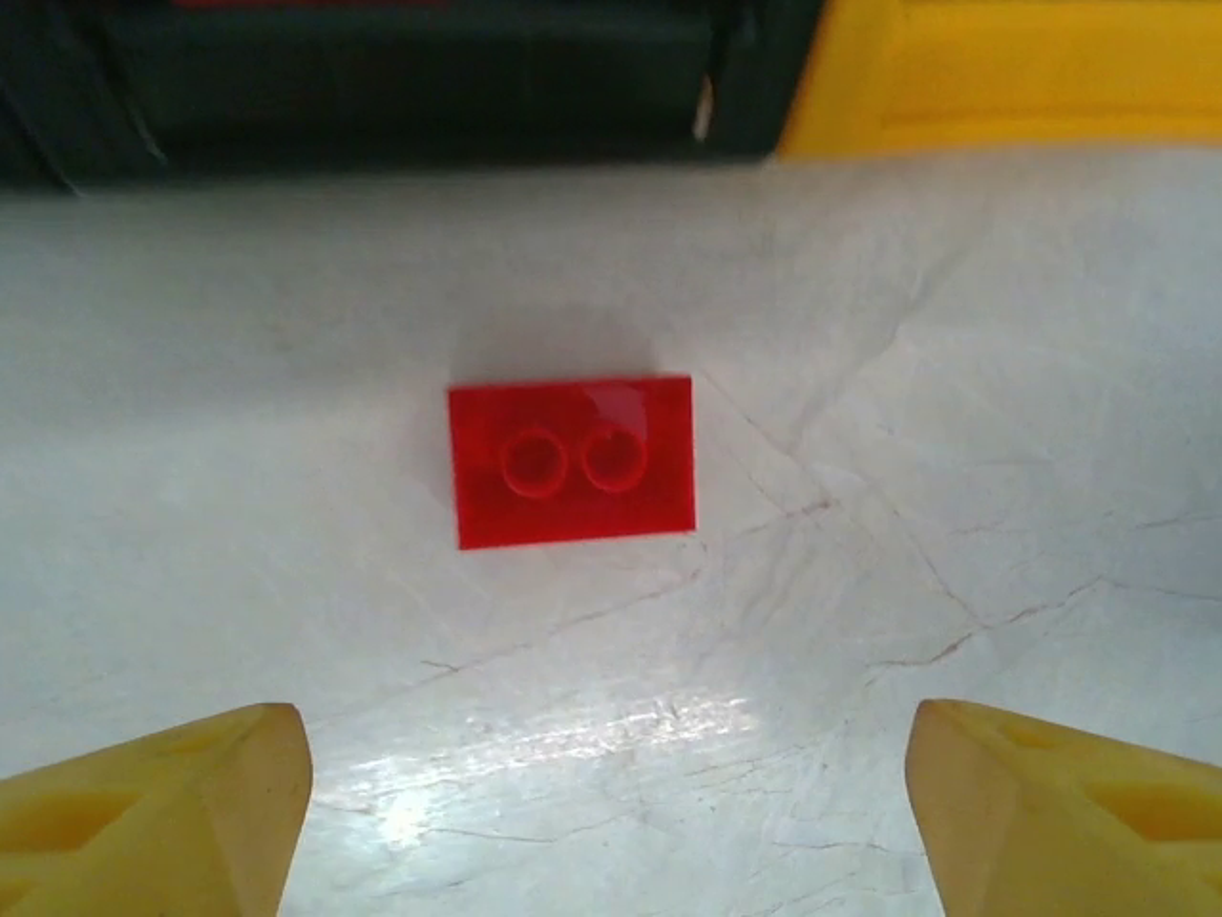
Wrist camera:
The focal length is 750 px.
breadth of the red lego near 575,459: 3.2 cm
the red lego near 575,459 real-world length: 4.8 cm
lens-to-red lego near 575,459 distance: 14.9 cm
